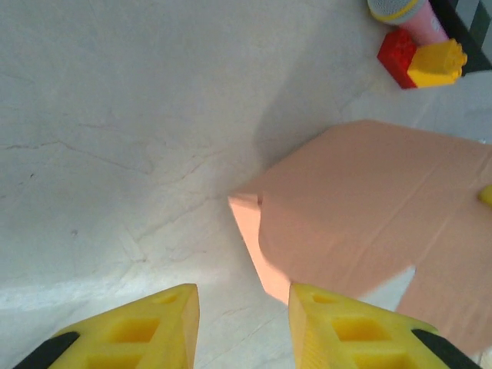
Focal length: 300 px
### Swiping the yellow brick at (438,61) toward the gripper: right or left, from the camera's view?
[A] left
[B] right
A

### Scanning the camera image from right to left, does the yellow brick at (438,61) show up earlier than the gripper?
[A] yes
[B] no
A

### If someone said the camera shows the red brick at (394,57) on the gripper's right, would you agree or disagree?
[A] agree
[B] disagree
A

